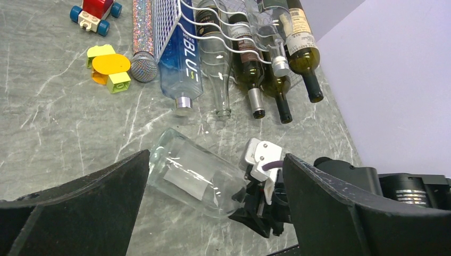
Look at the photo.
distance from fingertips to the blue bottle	30.9 cm.
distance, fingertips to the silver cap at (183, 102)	28.1 cm.
